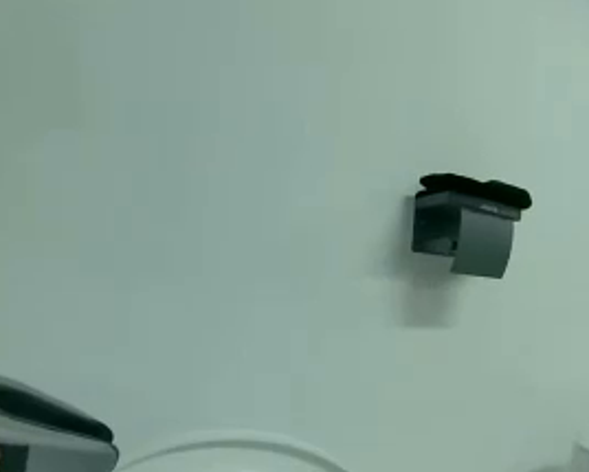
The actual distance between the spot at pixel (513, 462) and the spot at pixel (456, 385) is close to 374 mm.
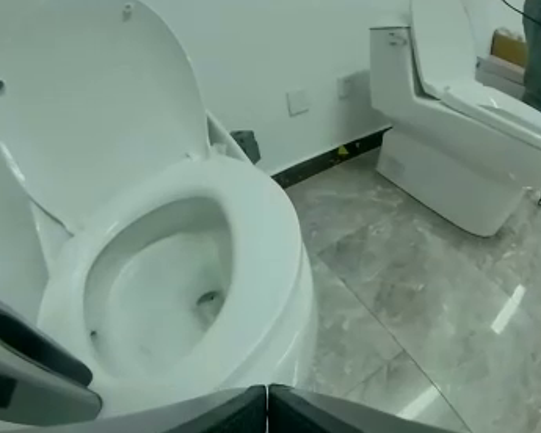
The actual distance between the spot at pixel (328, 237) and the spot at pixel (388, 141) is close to 498 mm.
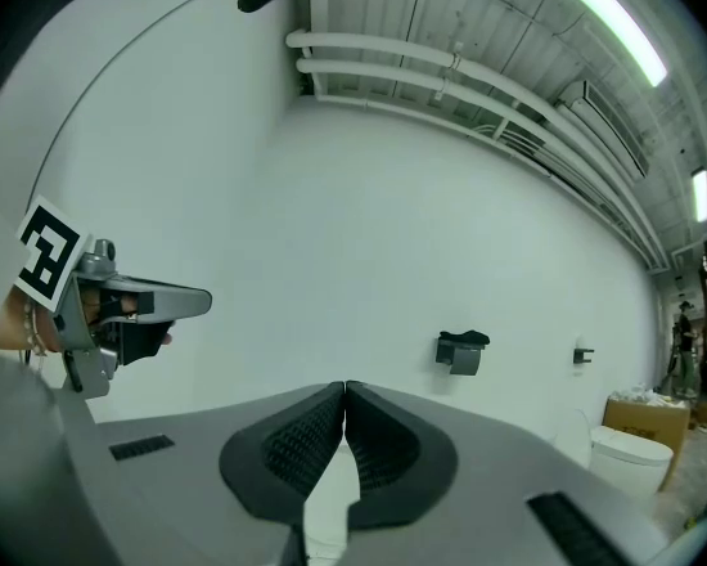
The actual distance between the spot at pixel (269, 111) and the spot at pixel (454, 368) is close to 1552 mm.
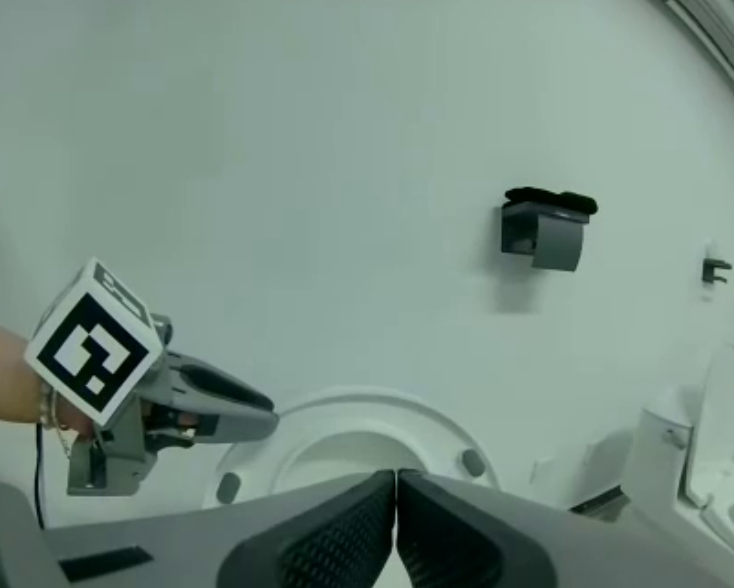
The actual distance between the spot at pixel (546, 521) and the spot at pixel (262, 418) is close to 219 mm.
